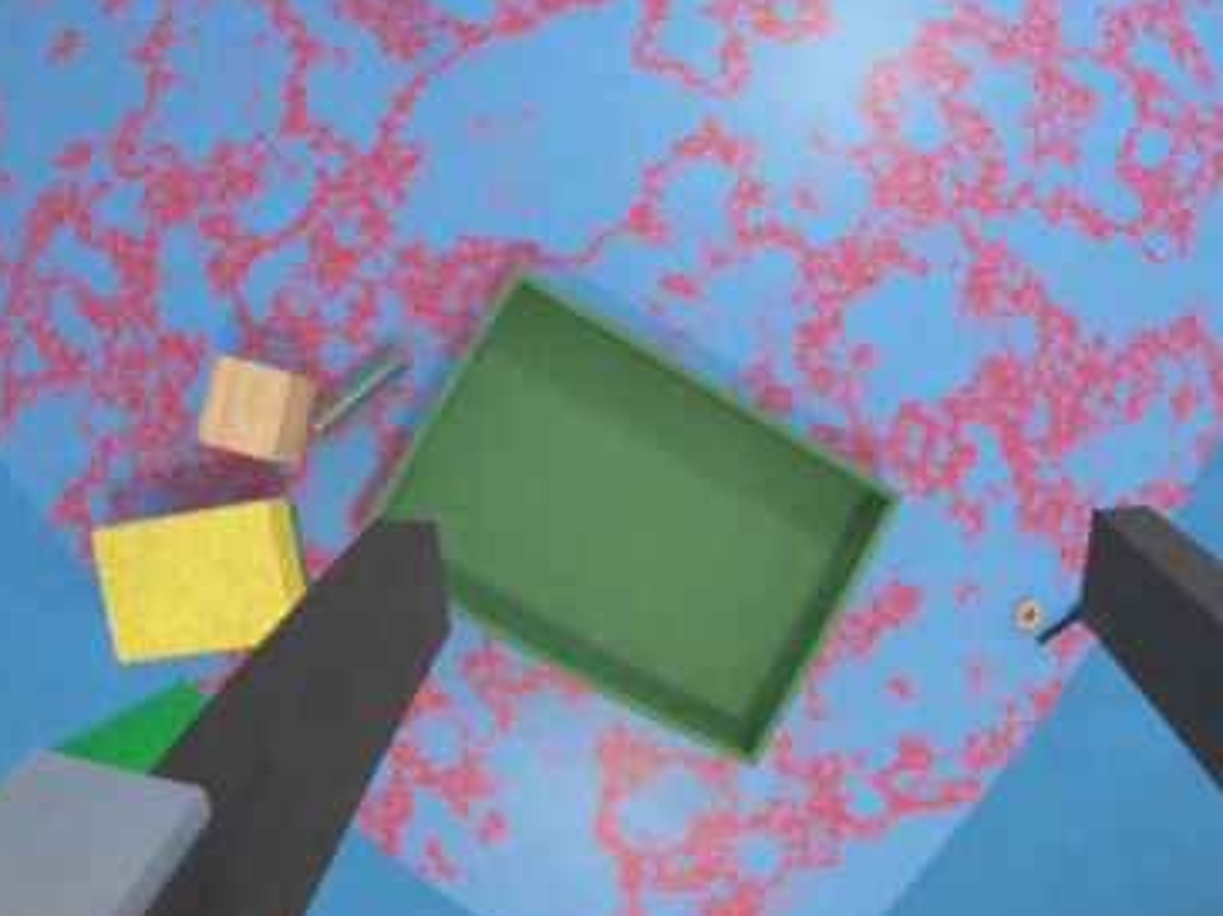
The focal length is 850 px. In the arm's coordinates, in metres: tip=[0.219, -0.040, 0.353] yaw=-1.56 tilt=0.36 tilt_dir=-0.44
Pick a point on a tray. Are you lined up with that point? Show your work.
Tray: at (635, 520)
Where the gripper would land: (637, 506)
Gap right in the image ≈ -0.001 m
Gap up in the image ≈ -0.006 m
Image right, in the arm's axes = (cos(yaw), sin(yaw)) = (cos(-1.56), sin(-1.56)) = (0.011, -1.000)
Image up, in the arm's axes = (-sin(yaw), cos(yaw)) = (1.000, 0.011)
Move = gap right × image right + gap up × image up = -0.001 × (0.011, -1.000) + (-0.006) × (1.000, 0.011) = (-0.006, 0.001) m
Target = tip + move = (0.219, -0.040) + (-0.006, 0.001) = (0.213, -0.039) m
Distance to move = √((-0.006)² + 0.001²) = 0.006 m
Lined up (within 0.02 m)? 0.006 < 0.02, so yes
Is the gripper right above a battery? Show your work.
Battery: at (358, 388)
Where the gripper would land: (637, 506)
Gap right in the image ≈ -0.124 m
Gap up in the image ≈ 0.051 m
Image right, in the arm's axes = (cos(yaw), sin(yaw)) = (cos(-1.56), sin(-1.56)) = (0.011, -1.000)
Image up, in the arm's axes = (-sin(yaw), cos(yaw)) = (1.000, 0.011)
Move = gap right × image right + gap up × image up = -0.124 × (0.011, -1.000) + 0.051 × (1.000, 0.011) = (0.050, 0.125) m
Target = tip + move = (0.219, -0.040) + (0.050, 0.125) = (0.269, 0.085) m
Distance to move = √(0.050² + 0.125²) = 0.135 m
Lined up (within 0.02 m)? 0.135 ≥ 0.02, so no
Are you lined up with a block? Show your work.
Block: at (257, 409)
Where the gripper would land: (637, 506)
Gap right in the image ≈ -0.164 m
Gap up in the image ≈ 0.040 m
Image right, in the arm's axes = (cos(yaw), sin(yaw)) = (cos(-1.56), sin(-1.56)) = (0.011, -1.000)
Image up, in the arm's axes = (-sin(yaw), cos(yaw)) = (1.000, 0.011)
Move = gap right × image right + gap up × image up = -0.164 × (0.011, -1.000) + 0.040 × (1.000, 0.011) = (0.038, 0.164) m
Target = tip + move = (0.219, -0.040) + (0.038, 0.164) = (0.257, 0.124) m
Distance to move = √(0.038² + 0.164²) = 0.168 m
Lined up (within 0.02 m)? 0.168 ≥ 0.02, so no
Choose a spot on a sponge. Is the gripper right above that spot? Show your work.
Sponge: at (200, 577)
Where the gripper would land: (637, 506)
Gap right in the image ≈ -0.191 m
Gap up in the image ≈ -0.032 m
Image right, in the arm's axes = (cos(yaw), sin(yaw)) = (cos(-1.56), sin(-1.56)) = (0.011, -1.000)
Image up, in the arm's axes = (-sin(yaw), cos(yaw)) = (1.000, 0.011)
Move = gap right × image right + gap up × image up = -0.191 × (0.011, -1.000) + (-0.032) × (1.000, 0.011) = (-0.034, 0.191) m
Target = tip + move = (0.219, -0.040) + (-0.034, 0.191) = (0.185, 0.151) m
Distance to move = √((-0.034)² + 0.191²) = 0.194 m
Lined up (within 0.02 m)? 0.194 ≥ 0.02, so no
